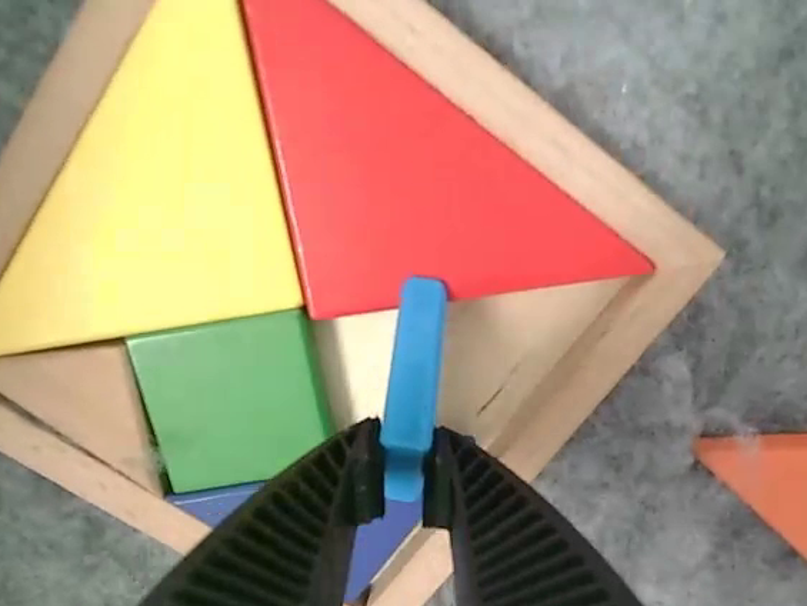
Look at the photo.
<question>Depth estimate for the red triangle near (399, 186), please.
a. 7.7 centimeters
b. 19.0 centimeters
c. 12.1 centimeters</question>
<answer>c.</answer>
<question>Could you tell me whether the green square would fit into a gap 2 centimeters wide?
a. Yes
b. No</question>
<answer>b.</answer>
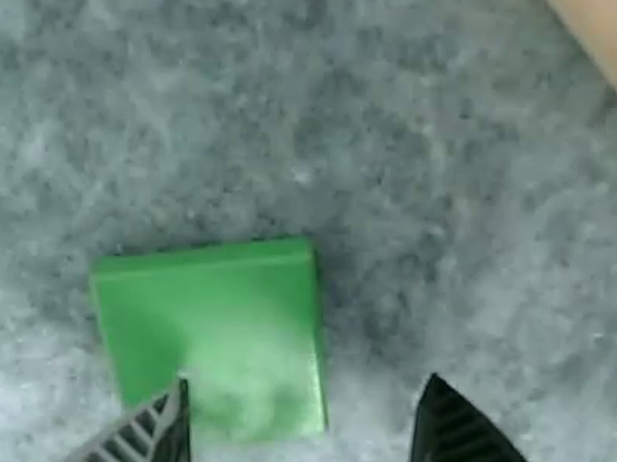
<question>Depth estimate for the green square, please.
a. 11.8 centimeters
b. 19.6 centimeters</question>
<answer>a.</answer>
